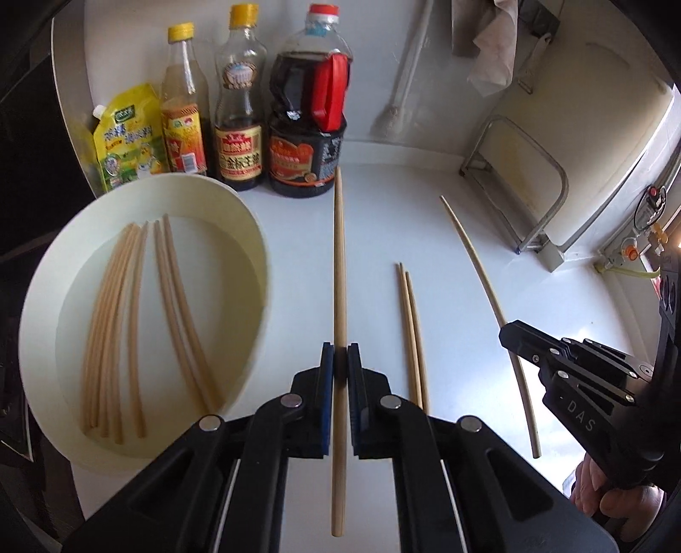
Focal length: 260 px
From the viewpoint of this photo, the point at (286, 224) is 31.3 cm away.
From the viewpoint of this photo, the point at (143, 243) is 23.1 cm away.
From the viewpoint of this photo, the point at (556, 265) is 35.3 cm away.
From the viewpoint of this photo, the point at (216, 363) is 19.0 cm away.
From the viewpoint of this photo, the point at (206, 336) is 20.0 cm away.
